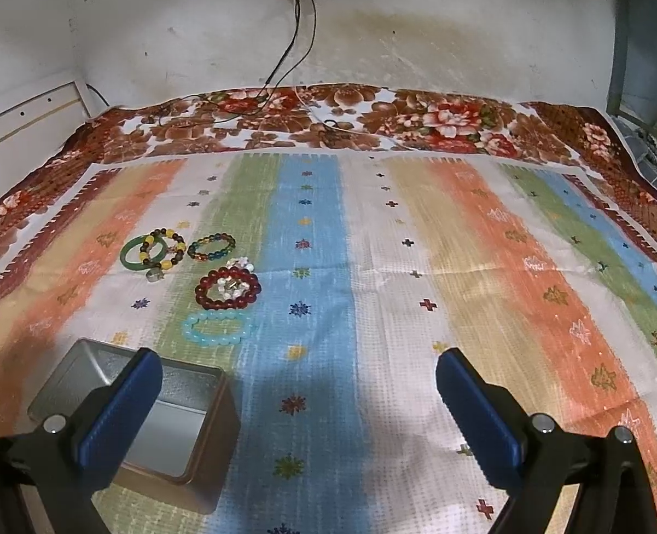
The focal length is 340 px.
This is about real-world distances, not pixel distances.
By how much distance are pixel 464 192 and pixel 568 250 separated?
0.740ft

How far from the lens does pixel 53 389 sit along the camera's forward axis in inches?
7.32

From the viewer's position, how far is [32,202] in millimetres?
572

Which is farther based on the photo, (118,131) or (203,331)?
(118,131)

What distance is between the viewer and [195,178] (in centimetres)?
62.8

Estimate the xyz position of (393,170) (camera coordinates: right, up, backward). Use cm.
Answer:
(13.5, 19.6, -65.9)

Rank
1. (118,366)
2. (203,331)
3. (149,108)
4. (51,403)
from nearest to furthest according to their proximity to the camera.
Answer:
(51,403), (118,366), (203,331), (149,108)

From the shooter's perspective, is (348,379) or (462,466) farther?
(348,379)

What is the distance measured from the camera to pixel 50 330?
29.8 centimetres

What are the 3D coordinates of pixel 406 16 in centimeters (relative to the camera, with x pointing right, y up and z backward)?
(27.0, 79.7, -84.1)

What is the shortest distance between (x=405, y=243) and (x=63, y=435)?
1.447ft

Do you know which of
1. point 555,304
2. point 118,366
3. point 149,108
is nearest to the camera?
point 118,366

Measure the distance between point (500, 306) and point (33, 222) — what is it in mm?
871

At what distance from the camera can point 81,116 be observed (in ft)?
3.112

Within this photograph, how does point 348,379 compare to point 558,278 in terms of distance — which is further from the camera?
point 558,278

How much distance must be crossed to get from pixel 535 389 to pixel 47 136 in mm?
1412

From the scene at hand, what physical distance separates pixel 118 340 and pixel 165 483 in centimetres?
21.1

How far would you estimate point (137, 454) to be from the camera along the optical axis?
21.4 cm

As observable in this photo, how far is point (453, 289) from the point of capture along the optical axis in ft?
1.264

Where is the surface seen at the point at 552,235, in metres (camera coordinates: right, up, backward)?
(0.386, 0.051, -0.483)

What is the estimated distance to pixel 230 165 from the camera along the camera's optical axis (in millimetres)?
675

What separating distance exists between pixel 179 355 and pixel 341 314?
0.563 feet

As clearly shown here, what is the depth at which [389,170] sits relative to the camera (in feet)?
2.145
